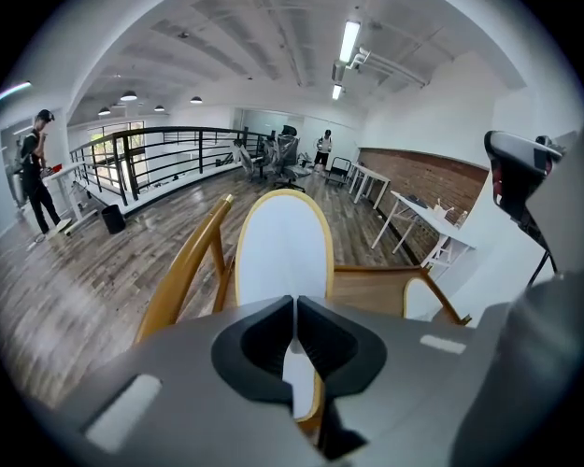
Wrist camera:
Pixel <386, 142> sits 2.61 m from the camera.
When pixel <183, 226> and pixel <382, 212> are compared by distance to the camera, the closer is pixel <183, 226>.
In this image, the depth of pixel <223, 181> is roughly 2.52 m.
